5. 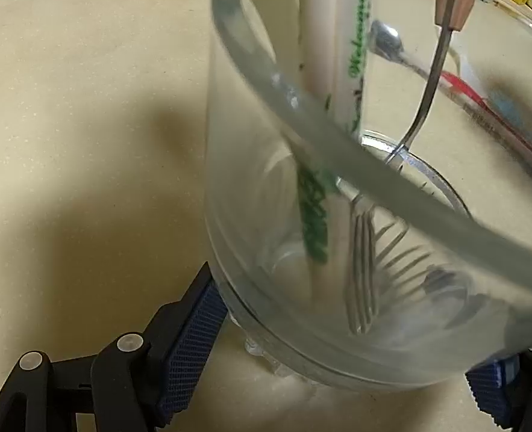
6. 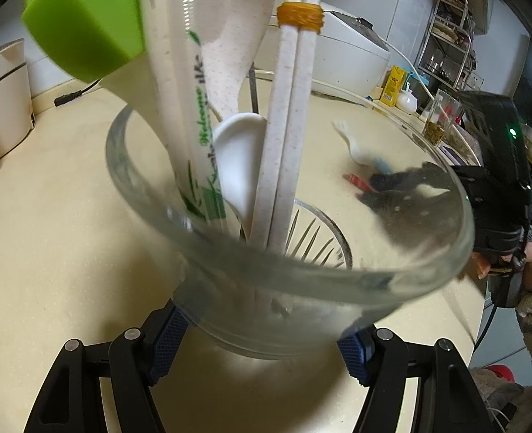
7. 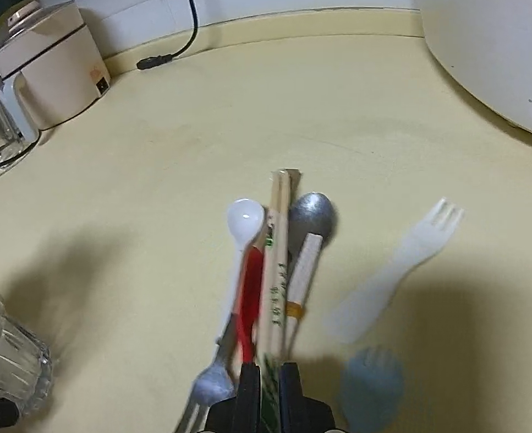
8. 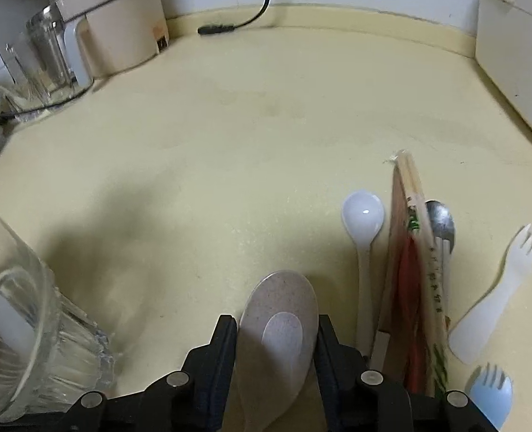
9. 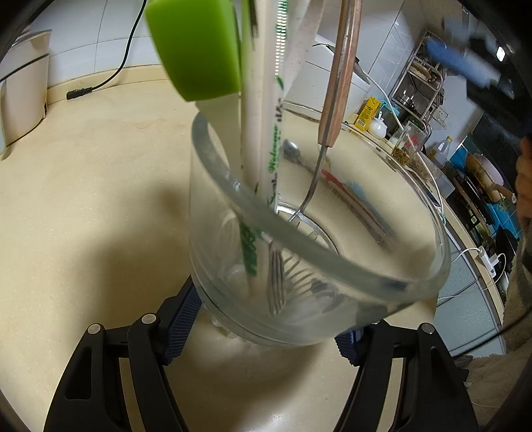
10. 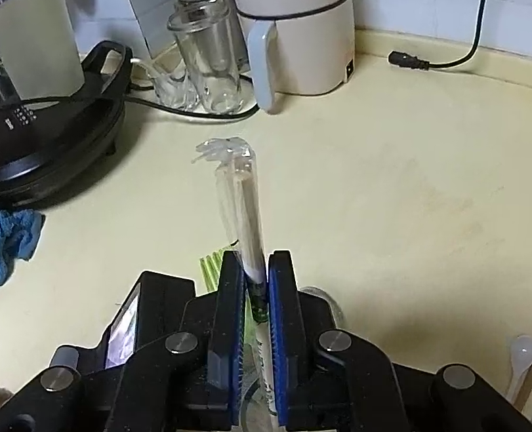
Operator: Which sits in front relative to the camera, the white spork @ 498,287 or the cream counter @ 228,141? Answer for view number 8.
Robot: the white spork
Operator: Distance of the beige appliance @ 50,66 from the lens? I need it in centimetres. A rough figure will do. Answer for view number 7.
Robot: 40 cm
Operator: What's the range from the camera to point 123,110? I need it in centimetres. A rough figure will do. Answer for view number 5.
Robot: 17 cm
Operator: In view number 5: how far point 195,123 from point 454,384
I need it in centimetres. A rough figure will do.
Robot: 16 cm
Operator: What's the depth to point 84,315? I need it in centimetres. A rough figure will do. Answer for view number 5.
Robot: 12 cm
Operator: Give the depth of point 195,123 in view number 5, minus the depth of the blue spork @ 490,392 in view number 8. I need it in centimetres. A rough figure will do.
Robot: 9 cm
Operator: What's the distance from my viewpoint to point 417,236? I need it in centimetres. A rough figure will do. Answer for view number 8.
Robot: 13 cm
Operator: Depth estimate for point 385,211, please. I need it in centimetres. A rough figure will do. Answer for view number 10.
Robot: 40 cm
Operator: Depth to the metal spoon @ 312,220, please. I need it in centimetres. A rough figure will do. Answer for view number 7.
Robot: 19 cm
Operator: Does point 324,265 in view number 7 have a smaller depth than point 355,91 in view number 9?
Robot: yes
